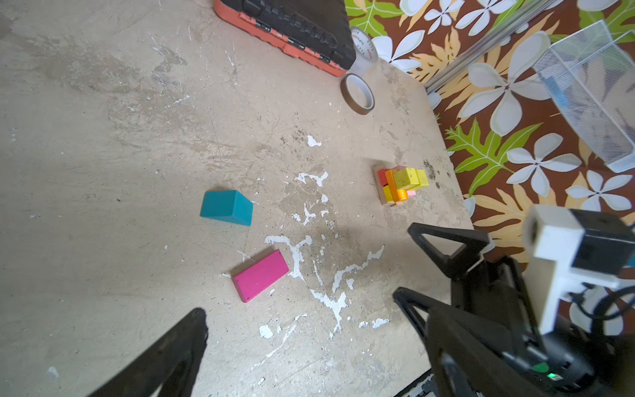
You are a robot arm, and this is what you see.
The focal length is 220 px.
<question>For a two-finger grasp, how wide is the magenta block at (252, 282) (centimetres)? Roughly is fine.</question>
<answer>3</answer>
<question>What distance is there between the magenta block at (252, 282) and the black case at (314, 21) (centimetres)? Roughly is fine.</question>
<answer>42</answer>
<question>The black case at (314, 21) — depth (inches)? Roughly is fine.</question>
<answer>16</answer>
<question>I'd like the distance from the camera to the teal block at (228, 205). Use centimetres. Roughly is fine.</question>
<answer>25</answer>
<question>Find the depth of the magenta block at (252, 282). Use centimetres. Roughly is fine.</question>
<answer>25</answer>
